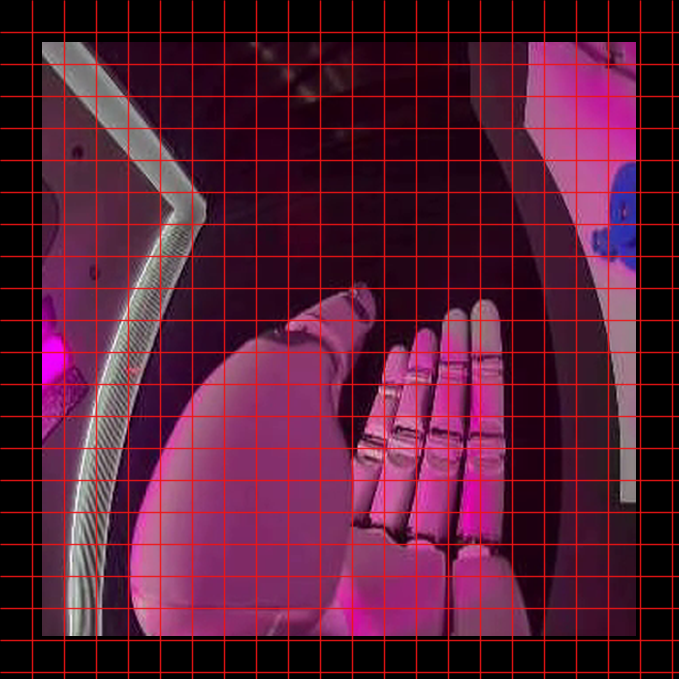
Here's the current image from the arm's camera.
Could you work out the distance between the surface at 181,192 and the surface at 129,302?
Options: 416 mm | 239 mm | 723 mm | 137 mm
723 mm
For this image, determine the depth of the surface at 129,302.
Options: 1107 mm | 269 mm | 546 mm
1107 mm
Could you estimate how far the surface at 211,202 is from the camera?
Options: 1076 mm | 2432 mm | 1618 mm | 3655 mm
1618 mm
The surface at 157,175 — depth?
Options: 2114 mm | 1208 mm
1208 mm
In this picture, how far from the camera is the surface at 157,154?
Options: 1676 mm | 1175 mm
1175 mm
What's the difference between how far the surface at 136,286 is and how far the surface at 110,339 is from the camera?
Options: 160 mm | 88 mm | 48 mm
160 mm
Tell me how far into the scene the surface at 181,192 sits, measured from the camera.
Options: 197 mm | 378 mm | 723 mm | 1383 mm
1383 mm
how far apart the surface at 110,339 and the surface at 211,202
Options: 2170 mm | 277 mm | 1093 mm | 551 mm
1093 mm
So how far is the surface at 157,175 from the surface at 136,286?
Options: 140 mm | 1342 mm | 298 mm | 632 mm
632 mm
